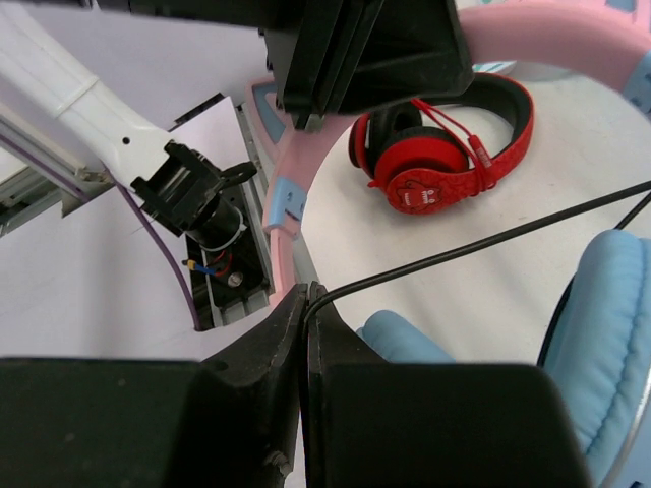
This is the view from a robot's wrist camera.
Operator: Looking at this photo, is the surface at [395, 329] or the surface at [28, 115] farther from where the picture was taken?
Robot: That would be the surface at [28, 115].
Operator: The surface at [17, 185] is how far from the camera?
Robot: I'd estimate 790 millimeters.
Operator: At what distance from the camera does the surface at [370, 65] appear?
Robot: Its depth is about 155 millimeters.
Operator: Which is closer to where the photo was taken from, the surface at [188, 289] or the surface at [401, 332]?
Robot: Pretty sure it's the surface at [401, 332].
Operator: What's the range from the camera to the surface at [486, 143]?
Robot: Approximately 426 millimeters.
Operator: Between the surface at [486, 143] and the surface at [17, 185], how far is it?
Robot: 871 millimeters or so.
